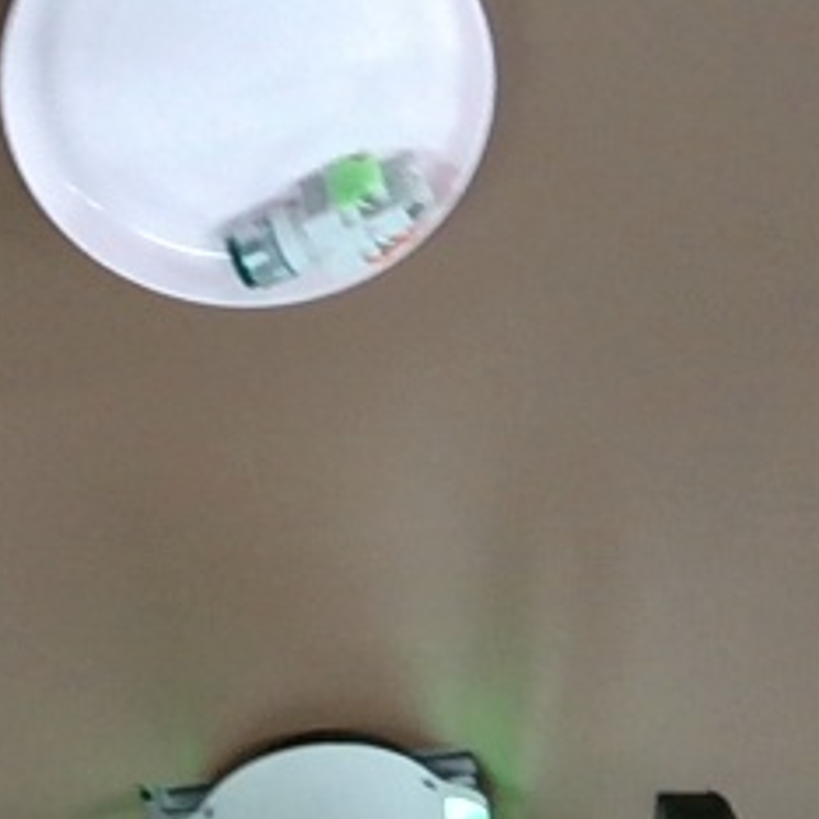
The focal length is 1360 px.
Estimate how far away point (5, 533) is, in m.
0.644
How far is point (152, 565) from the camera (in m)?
0.665
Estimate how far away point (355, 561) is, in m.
0.675
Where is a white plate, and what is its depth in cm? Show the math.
Pixel: (243, 22)
Edges: (1, 80), (491, 80)
Size in the image = 491 - 1 = 490 px
Actual size ≈ 18.5 cm
Depth = focal length · actual size / size in the image = 1360 · 18.5 / 490 = 51.3 cm
